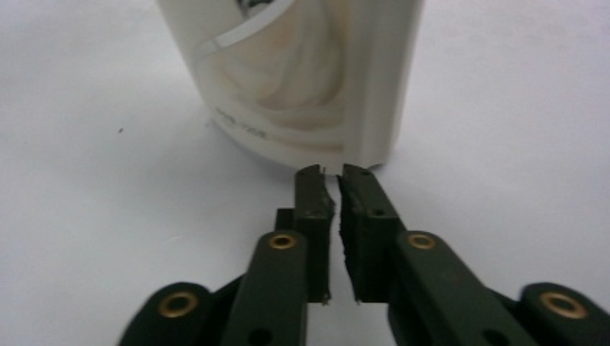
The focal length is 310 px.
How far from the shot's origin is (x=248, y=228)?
138 millimetres

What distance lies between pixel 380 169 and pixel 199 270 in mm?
92

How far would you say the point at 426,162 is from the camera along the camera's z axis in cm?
14.8

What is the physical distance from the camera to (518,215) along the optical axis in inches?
5.21

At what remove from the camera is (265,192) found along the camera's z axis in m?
0.146

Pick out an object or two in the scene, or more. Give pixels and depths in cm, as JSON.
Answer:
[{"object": "white bottle", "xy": [302, 80], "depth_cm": 9.6}]

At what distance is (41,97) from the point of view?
18.7 centimetres

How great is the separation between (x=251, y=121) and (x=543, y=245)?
0.129 m

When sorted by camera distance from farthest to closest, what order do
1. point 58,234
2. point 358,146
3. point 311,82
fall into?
point 58,234
point 358,146
point 311,82

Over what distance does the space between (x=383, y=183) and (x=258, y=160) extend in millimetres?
61

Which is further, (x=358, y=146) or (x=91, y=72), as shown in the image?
(x=91, y=72)

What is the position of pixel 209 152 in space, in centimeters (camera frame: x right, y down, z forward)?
(-4.8, -1.0, 15.9)

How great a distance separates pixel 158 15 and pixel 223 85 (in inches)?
5.79

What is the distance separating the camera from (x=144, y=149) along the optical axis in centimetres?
16.3

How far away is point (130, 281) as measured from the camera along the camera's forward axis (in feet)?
0.424

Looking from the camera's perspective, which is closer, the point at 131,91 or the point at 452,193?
the point at 452,193

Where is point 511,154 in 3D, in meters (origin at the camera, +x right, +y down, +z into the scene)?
(0.098, -0.008, 0.147)

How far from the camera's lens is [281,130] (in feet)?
0.402
